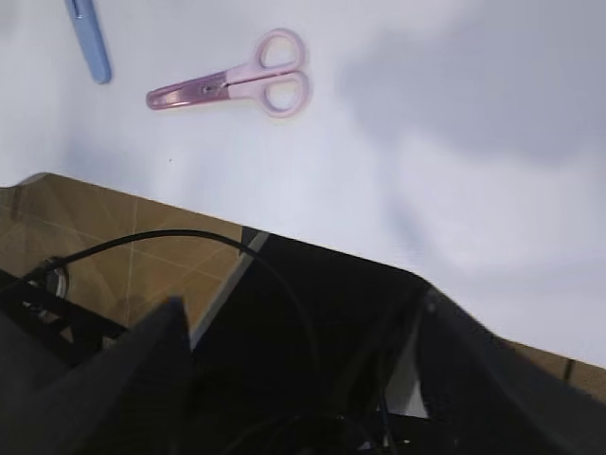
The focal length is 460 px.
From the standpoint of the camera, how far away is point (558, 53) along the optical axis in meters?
0.240

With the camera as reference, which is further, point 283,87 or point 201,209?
point 201,209

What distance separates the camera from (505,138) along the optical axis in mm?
256

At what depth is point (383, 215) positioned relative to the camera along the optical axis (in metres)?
0.289

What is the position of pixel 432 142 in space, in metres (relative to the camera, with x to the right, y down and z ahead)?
(0.074, -0.039, 0.270)

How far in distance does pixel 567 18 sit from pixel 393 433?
0.280 metres

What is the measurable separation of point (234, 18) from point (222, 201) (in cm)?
12.2

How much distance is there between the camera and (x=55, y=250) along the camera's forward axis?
1.561 metres

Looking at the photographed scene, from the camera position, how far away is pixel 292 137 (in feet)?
0.994

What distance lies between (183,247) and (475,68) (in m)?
1.187

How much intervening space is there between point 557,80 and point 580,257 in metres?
0.095

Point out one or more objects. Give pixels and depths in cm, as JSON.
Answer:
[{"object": "pink scissors", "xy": [231, 83], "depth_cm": 31.2}]

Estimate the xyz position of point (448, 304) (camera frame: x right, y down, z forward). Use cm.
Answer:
(3.4, 2.2, 10.9)

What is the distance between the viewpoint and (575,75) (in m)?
0.238

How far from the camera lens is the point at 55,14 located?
36.2cm

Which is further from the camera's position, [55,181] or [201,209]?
[55,181]

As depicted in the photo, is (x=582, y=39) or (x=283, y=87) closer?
(x=582, y=39)

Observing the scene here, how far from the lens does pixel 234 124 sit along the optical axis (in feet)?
1.043
